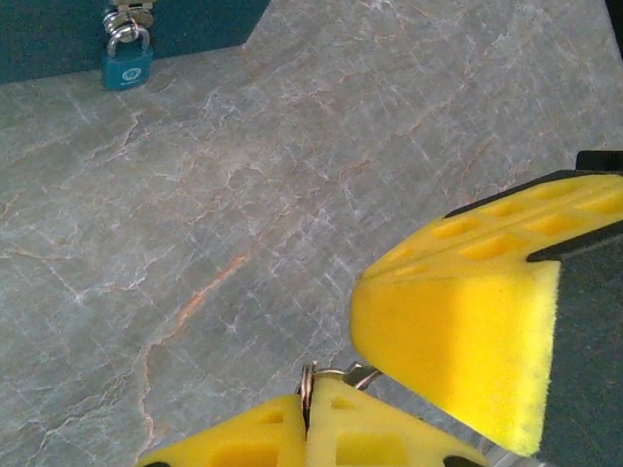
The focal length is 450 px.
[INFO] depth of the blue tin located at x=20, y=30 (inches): 7.1
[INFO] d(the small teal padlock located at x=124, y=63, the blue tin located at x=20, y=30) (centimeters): 4.8
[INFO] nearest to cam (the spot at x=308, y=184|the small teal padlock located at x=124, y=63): small teal padlock located at x=124, y=63
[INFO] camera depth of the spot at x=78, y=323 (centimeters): 21.3
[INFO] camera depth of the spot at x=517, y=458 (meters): 0.326
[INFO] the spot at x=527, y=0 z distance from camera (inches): 17.0
